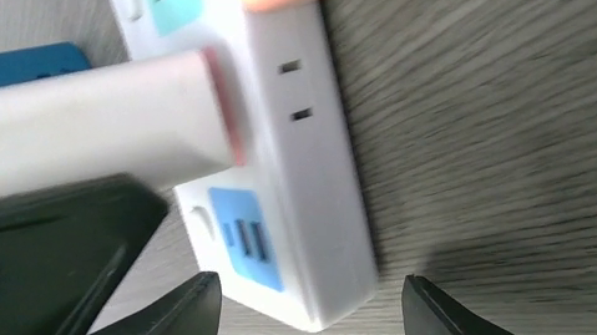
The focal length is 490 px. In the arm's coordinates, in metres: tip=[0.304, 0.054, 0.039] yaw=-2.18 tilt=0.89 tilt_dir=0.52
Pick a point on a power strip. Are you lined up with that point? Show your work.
Power strip: pixel (276, 222)
Going straight down, the gripper lands at: (309, 283)
Offset right in the picture ~ -0.009 m
Offset up in the picture ~ 0.020 m
Picture right, in the arm's axes = (cos(yaw), sin(yaw)) = (cos(-2.18), sin(-2.18)) = (-0.572, -0.820)
Picture up, in the arm's axes = (-sin(yaw), cos(yaw)) = (0.820, -0.572)
Move = offset right * picture right + offset up * picture up = -0.009 * (-0.572, -0.820) + 0.020 * (0.820, -0.572) = (0.022, -0.004) m
Target = tip + move = (0.304, 0.054) + (0.022, -0.004) = (0.326, 0.050) m
Length of the move = sqrt(0.022**2 + (-0.004)**2) = 0.022 m
Lined up (within 0.02 m)? 0.022 >= 0.02, so no
